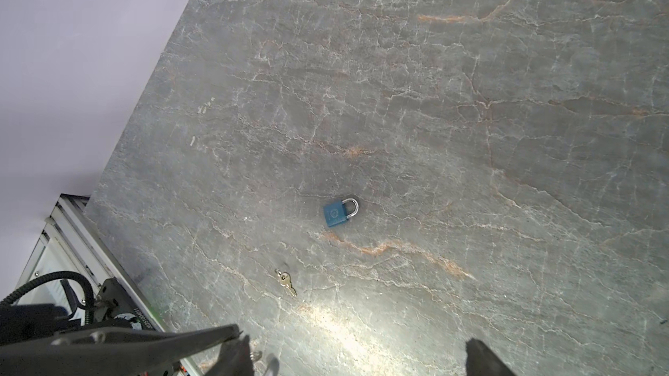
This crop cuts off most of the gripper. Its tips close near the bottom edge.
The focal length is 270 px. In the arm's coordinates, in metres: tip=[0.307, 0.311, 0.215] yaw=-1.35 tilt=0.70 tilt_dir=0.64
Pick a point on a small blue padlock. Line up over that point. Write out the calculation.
Small blue padlock: pixel (336, 217)
Going straight down, the gripper lands at: (418, 285)
Gap right in the picture ~ -0.090 m
Gap up in the picture ~ 0.070 m
Picture right, in the arm's axes = (cos(yaw), sin(yaw)) = (cos(-1.35), sin(-1.35)) = (0.219, -0.976)
Picture up, in the arm's axes = (-sin(yaw), cos(yaw)) = (0.976, 0.219)
Move = gap right * picture right + gap up * picture up = -0.090 * (0.219, -0.976) + 0.070 * (0.976, 0.219) = (0.049, 0.103) m
Goal = tip + move = (0.307, 0.311) + (0.049, 0.103) = (0.356, 0.414) m
Length of the move = sqrt(0.049**2 + 0.103**2) = 0.114 m
Already lined up (within 0.02 m)? 0.114 >= 0.02, so no
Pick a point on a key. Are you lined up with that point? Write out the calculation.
Key: pixel (283, 275)
Going straight down, the gripper lands at: (418, 285)
Gap right in the picture ~ -0.167 m
Gap up in the picture ~ 0.007 m
Picture right, in the arm's axes = (cos(yaw), sin(yaw)) = (cos(-1.35), sin(-1.35)) = (0.219, -0.976)
Picture up, in the arm's axes = (-sin(yaw), cos(yaw)) = (0.976, 0.219)
Move = gap right * picture right + gap up * picture up = -0.167 * (0.219, -0.976) + 0.007 * (0.976, 0.219) = (-0.030, 0.165) m
Goal = tip + move = (0.307, 0.311) + (-0.030, 0.165) = (0.277, 0.476) m
Length of the move = sqrt((-0.030)**2 + 0.165**2) = 0.168 m
Lined up (within 0.02 m)? 0.168 >= 0.02, so no
